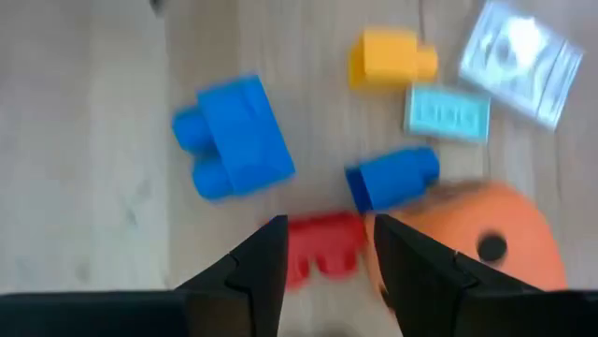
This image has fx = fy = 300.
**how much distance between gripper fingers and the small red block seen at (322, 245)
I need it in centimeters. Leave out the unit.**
8.0

